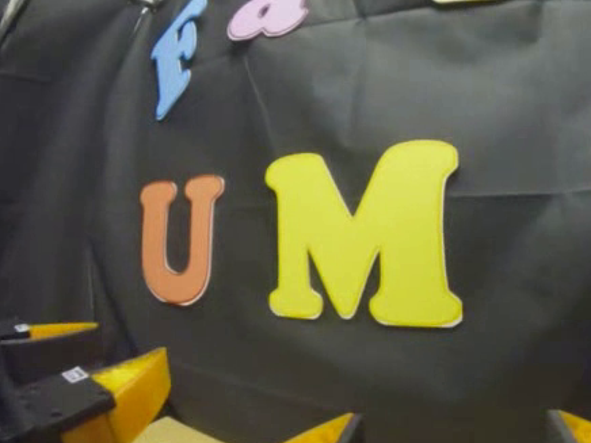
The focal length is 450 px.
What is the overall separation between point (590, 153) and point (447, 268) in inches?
11.58

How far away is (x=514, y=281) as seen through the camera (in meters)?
0.54

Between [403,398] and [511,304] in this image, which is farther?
[403,398]

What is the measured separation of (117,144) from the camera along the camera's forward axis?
1.25 meters

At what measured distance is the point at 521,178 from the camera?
54.8cm

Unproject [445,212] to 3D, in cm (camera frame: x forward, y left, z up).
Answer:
(61.6, -22.7, 1.7)

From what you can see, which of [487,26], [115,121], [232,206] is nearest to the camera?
[487,26]

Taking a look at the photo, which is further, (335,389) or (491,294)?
(335,389)

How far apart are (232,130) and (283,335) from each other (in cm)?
50.3

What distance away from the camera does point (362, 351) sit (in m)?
0.68

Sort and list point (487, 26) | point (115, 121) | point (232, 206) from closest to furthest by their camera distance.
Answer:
point (487, 26), point (232, 206), point (115, 121)

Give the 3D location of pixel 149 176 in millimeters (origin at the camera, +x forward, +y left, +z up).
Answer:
(1106, 409, 132)

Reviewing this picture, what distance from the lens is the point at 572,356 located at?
48.4 cm

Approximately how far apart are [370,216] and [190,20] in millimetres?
935

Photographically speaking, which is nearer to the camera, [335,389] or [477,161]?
[477,161]

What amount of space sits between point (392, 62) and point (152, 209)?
2.321 ft

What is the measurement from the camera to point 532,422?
1.683ft

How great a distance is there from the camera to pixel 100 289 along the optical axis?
48.16 inches

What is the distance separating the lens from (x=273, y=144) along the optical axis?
2.769 ft

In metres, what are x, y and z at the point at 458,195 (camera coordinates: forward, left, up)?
(0.604, -0.245, 0.045)

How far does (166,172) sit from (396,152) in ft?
2.10

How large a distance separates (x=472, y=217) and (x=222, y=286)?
54.5 centimetres

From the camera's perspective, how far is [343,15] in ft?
2.61
